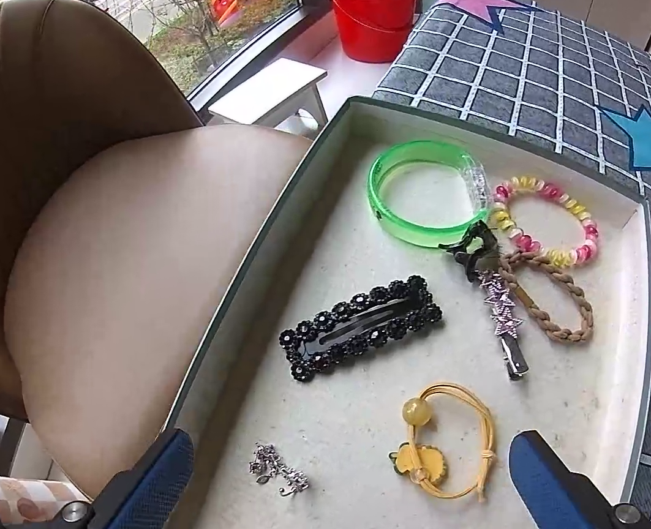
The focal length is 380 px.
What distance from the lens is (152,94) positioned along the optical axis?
1.507ft

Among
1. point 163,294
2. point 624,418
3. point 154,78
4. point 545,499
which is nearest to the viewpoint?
point 545,499

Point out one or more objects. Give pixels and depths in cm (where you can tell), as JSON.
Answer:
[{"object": "star clip", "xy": [502, 315], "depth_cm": 17.5}, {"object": "pink-yellow coil bracelet", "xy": [548, 217]}, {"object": "red bucket", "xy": [370, 21], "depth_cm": 107.6}, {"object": "black flower clip", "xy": [361, 327], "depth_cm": 18.2}, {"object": "braided brown tie", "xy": [554, 303]}, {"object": "shallow white tray", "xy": [248, 272], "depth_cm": 18.2}]

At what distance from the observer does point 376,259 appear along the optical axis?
0.208 metres

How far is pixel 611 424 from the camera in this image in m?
0.144

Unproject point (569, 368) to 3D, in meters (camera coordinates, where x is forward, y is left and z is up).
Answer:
(0.164, -0.129, -0.051)

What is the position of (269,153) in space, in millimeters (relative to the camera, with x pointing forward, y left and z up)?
(441, 67, 134)

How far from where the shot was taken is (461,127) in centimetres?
21.6

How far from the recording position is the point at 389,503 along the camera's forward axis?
146 mm

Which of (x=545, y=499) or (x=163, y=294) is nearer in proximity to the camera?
(x=545, y=499)

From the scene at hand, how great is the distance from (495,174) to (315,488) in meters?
0.214

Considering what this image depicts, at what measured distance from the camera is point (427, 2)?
4.269 feet

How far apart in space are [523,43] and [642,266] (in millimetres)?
303

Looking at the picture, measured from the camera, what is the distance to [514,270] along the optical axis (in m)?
0.194

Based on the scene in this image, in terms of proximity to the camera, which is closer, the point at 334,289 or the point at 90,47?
the point at 334,289

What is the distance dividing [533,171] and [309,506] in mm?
234

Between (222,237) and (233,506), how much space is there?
28.2 centimetres

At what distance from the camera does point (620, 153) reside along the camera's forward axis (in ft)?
0.793
